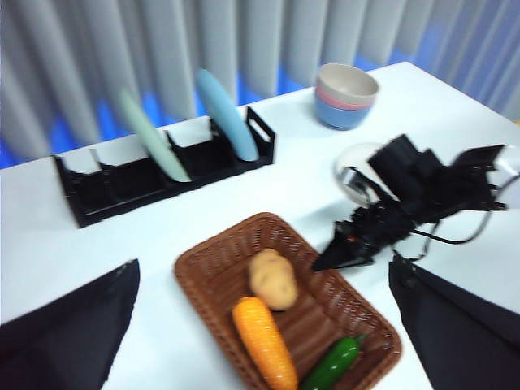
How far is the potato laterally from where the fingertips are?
Right by 0.008 metres.
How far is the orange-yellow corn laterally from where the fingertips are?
Left by 0.007 metres.
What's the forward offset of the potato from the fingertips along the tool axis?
0.343 metres.
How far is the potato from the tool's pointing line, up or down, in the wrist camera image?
Down by 0.218 metres.
